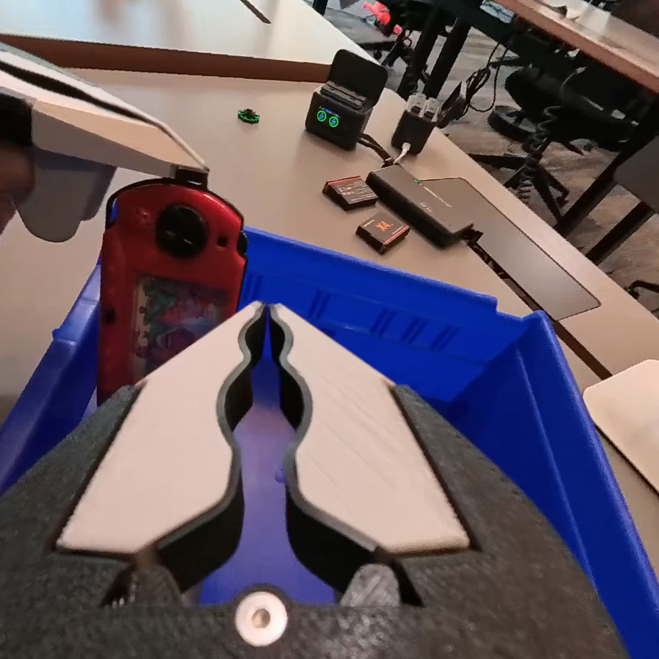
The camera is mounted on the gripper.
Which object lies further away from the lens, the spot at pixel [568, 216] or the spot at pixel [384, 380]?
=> the spot at pixel [568, 216]
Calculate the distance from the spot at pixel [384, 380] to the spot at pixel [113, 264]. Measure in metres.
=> roughly 0.135m
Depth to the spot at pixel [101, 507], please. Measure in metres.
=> roughly 0.064m
